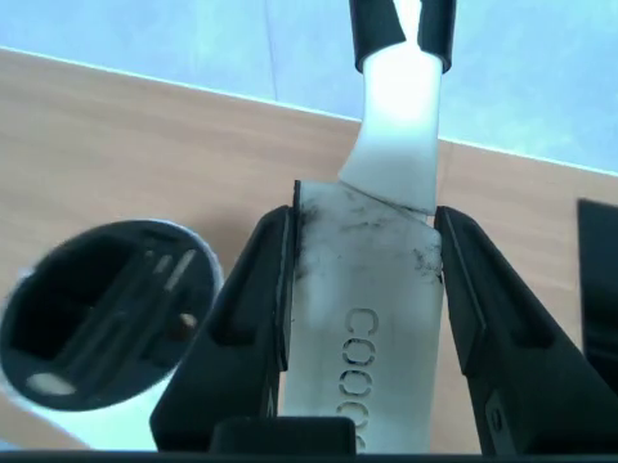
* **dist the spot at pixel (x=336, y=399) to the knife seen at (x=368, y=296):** 1.3 inches
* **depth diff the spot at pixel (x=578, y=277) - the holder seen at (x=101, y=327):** 8.7 inches
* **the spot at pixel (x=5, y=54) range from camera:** 36.3 inches
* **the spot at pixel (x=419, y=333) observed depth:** 5.3 inches
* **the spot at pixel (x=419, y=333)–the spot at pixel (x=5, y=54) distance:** 43.7 inches
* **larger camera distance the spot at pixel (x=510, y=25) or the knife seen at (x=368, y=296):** The spot at pixel (x=510, y=25)
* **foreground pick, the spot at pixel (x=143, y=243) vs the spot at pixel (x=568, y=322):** The spot at pixel (x=143, y=243)
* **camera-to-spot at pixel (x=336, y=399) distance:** 5.1 inches
